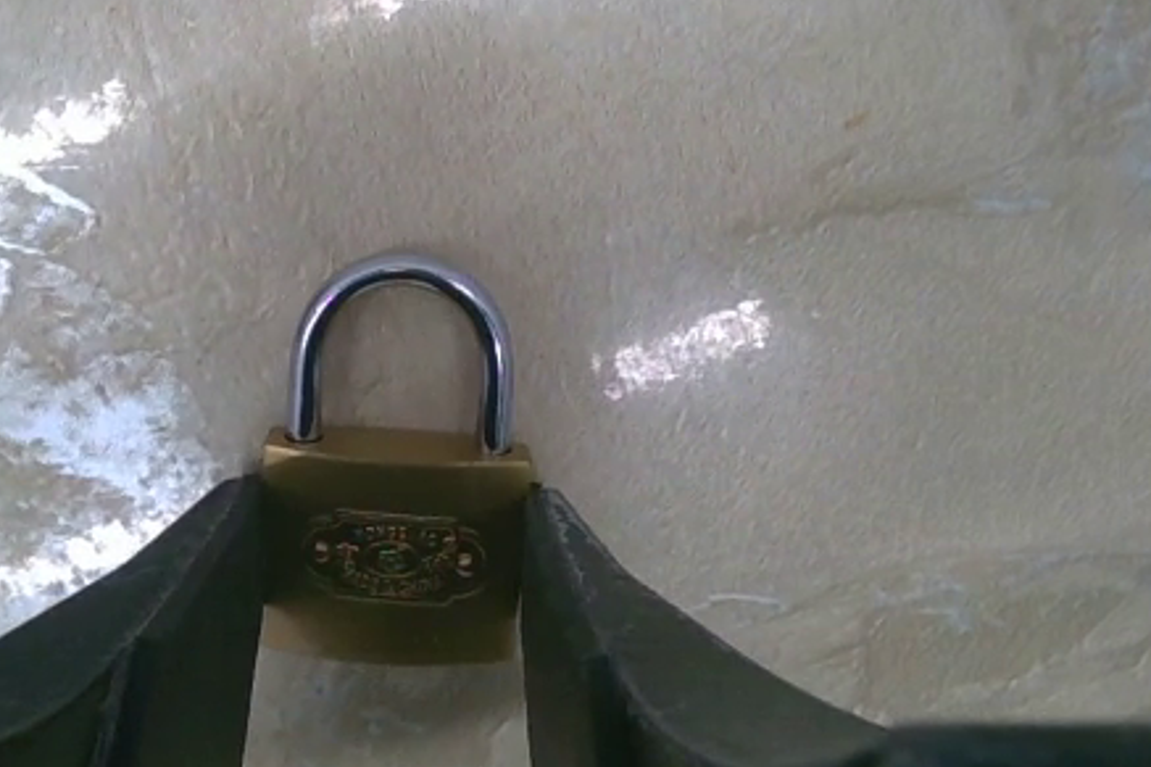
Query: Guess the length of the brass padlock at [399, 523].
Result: 2.3 inches.
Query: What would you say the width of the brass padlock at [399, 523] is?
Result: 1.4 inches.
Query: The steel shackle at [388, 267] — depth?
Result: 5.6 inches.
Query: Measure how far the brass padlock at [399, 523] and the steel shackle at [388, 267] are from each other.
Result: 1.4 inches.
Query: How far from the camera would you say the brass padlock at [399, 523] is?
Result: 5.6 inches.
